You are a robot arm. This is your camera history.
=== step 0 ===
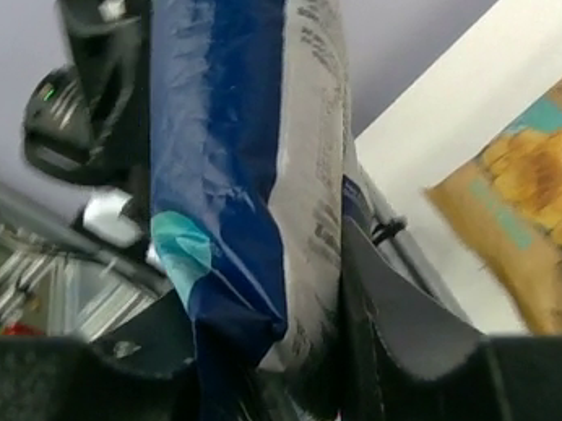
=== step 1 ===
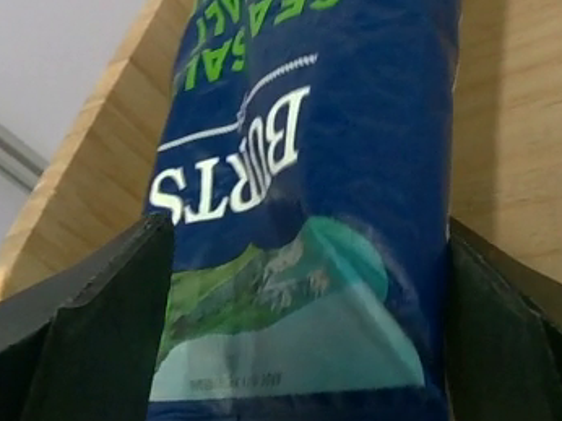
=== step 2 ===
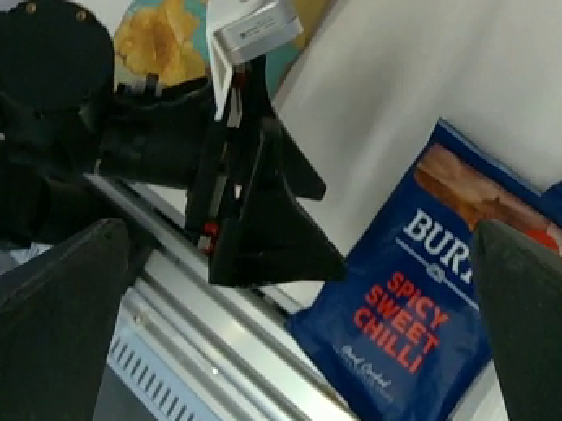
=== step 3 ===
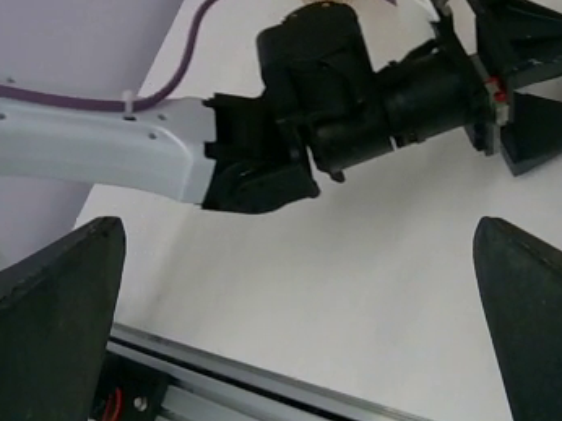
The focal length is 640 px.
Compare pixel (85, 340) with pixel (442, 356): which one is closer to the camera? pixel (85, 340)
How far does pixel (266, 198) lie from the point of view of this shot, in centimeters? 46
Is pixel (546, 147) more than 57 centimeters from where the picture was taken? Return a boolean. false
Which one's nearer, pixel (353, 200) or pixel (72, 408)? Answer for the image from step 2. pixel (72, 408)
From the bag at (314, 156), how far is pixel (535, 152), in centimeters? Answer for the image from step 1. 7
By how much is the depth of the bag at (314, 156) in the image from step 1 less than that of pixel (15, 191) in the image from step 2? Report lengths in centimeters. 41
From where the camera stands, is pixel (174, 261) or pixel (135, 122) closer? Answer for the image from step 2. pixel (135, 122)
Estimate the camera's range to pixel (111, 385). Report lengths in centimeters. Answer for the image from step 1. 11
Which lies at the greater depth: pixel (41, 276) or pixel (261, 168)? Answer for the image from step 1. pixel (41, 276)
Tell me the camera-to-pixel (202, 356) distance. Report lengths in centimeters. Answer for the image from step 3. 65
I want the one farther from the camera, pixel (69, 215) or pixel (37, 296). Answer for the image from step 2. pixel (69, 215)
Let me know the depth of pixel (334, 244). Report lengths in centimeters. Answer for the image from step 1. 12
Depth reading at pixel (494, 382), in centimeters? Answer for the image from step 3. 44
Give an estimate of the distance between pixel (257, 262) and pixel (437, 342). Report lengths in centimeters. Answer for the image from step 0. 3
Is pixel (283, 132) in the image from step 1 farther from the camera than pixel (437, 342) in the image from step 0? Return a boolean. true
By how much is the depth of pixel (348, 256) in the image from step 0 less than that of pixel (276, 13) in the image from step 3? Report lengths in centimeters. 73
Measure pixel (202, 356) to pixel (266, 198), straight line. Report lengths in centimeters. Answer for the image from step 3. 26
